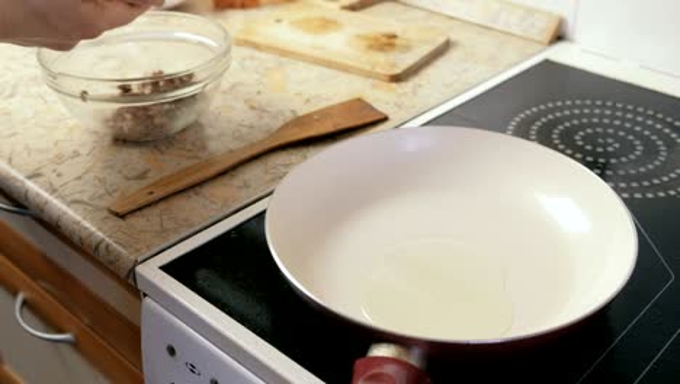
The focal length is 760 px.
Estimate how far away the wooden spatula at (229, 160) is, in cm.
81.4
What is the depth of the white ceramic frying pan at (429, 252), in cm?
66.6
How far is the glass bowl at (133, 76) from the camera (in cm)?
85.7
